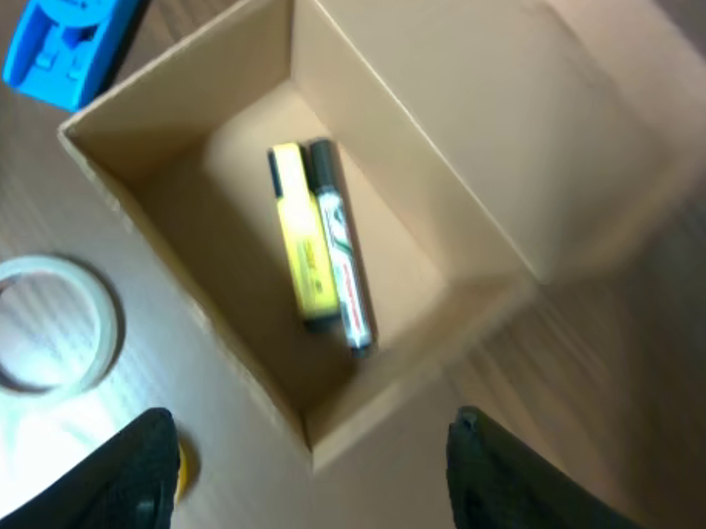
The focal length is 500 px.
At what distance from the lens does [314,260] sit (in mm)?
310

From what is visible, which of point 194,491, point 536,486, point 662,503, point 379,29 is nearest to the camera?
point 536,486

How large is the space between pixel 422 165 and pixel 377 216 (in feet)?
0.26

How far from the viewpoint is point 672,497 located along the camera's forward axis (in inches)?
13.55

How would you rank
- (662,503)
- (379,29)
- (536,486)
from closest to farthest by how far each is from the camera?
(536,486) < (379,29) < (662,503)

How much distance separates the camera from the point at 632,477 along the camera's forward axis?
342 millimetres

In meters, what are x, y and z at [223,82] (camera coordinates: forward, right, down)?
(0.280, -0.074, -0.105)

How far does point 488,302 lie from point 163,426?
0.19 m

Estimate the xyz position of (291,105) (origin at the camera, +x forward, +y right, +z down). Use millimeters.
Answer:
(336, -42, -108)

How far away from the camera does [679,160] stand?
0.886ft

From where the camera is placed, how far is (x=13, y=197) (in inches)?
11.91

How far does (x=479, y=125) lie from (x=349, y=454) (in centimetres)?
21.0

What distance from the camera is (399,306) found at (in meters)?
0.33

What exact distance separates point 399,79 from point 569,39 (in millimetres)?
113

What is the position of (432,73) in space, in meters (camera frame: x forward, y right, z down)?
(0.253, 0.039, -0.096)

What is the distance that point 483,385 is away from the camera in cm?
33.5

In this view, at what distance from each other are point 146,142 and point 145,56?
0.294 ft

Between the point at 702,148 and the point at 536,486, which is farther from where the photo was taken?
the point at 702,148

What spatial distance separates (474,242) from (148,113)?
18.4cm

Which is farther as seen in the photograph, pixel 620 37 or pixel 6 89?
pixel 6 89

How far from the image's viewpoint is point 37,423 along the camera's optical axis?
290mm

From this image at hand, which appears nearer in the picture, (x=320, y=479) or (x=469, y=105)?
(x=469, y=105)

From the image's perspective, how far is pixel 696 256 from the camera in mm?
366
